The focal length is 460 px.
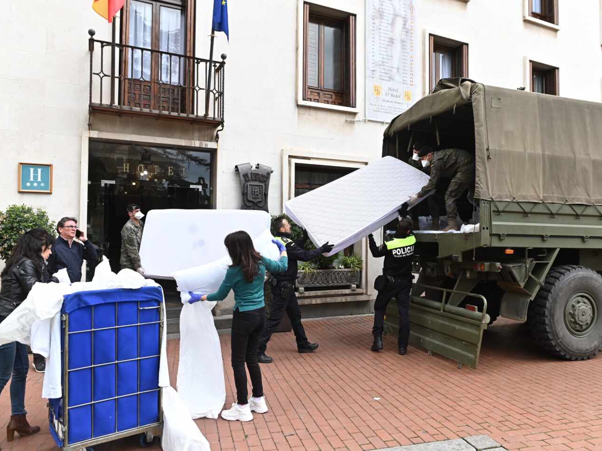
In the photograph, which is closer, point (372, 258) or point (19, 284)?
point (19, 284)

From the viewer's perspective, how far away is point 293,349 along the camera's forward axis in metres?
6.73

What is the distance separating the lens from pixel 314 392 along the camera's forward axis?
4920 mm

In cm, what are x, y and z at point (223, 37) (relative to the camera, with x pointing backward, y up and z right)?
(-862, 348, -142)

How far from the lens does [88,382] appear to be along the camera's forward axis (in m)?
3.39

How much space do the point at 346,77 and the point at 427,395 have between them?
716cm

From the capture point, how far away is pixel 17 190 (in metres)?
7.16

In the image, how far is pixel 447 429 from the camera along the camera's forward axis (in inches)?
157

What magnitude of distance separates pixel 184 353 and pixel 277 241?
4.72ft

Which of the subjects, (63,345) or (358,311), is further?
(358,311)

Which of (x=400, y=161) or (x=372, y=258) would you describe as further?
(x=372, y=258)

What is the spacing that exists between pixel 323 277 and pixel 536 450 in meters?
5.58

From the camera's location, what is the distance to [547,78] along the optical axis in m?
12.5

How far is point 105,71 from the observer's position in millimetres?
7709

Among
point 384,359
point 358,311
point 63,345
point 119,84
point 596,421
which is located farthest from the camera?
point 358,311

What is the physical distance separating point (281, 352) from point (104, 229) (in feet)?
12.6

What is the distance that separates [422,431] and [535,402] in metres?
1.48

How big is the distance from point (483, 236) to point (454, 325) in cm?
126

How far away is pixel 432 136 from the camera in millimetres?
7536

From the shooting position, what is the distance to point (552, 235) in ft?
19.2

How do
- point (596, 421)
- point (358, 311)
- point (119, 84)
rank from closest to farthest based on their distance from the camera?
point (596, 421), point (119, 84), point (358, 311)

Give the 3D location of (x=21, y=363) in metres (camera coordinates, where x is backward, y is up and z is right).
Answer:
(-3.89, -1.14, -2.30)

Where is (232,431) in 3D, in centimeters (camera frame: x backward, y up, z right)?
(-396, -175, -58)
